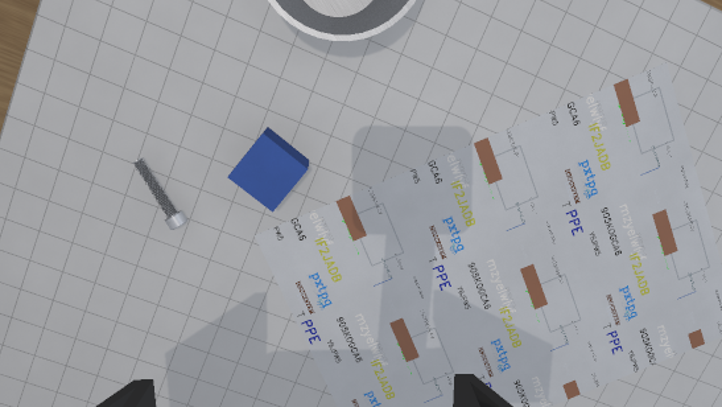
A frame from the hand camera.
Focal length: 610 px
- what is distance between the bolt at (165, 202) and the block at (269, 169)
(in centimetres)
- About 7.8 cm.
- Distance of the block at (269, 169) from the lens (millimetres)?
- 365 mm, roughly.
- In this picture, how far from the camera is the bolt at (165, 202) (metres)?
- It's about 0.392 m away.
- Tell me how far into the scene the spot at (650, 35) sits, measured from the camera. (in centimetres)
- Maybe 39.4 cm.
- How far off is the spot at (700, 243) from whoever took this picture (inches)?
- 17.0 in from the camera.
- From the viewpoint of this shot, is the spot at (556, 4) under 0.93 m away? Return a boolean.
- true
